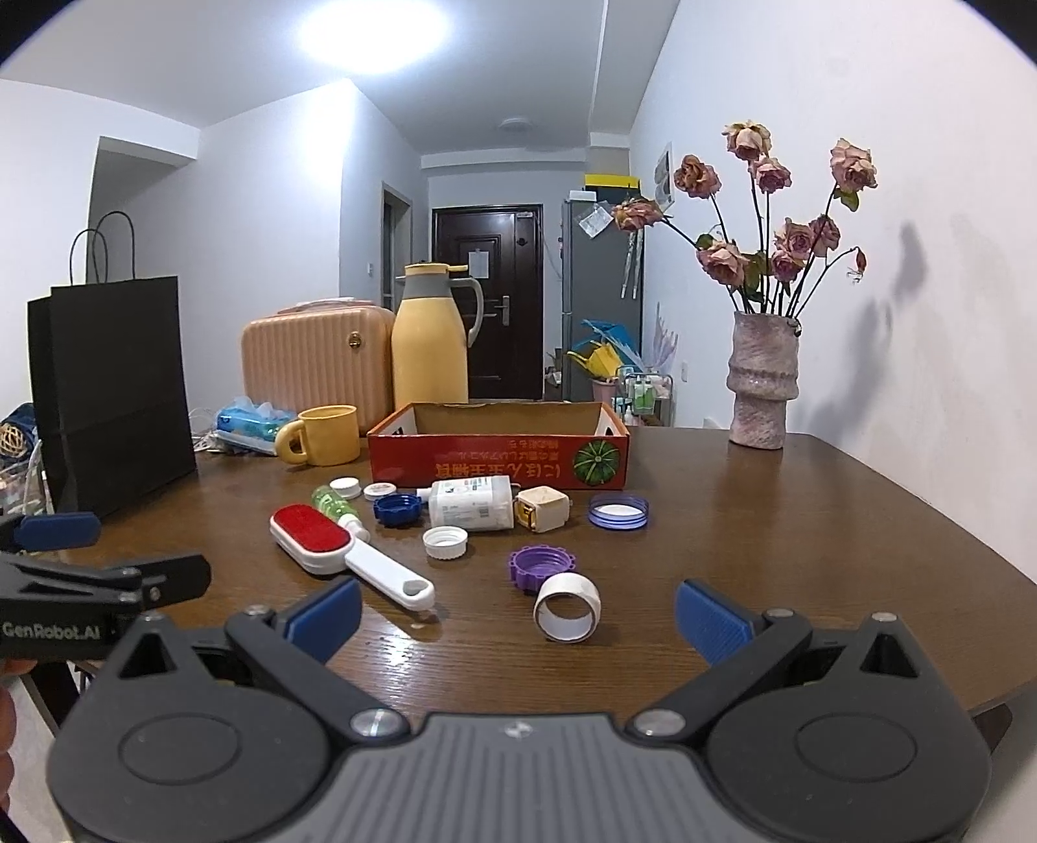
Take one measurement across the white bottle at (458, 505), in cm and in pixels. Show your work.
True span ≈ 8.3 cm
Endpoints: (429, 508), (511, 501)
Apparent span = sqrt((511 - 429)^2 + (508 - 501)^2) = 82 px
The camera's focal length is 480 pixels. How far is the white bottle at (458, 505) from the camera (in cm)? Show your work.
Distance from the camera = focal length * true span / apparent span = 480 * 8.3 / 82 = 48.6 cm
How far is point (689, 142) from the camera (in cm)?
173.4
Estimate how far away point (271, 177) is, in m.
2.60
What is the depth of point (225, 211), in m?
2.68
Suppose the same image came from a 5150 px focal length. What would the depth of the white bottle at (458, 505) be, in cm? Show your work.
Distance from the camera = focal length * true span / apparent span = 5150 * 8.3 / 82 = 521.3 cm
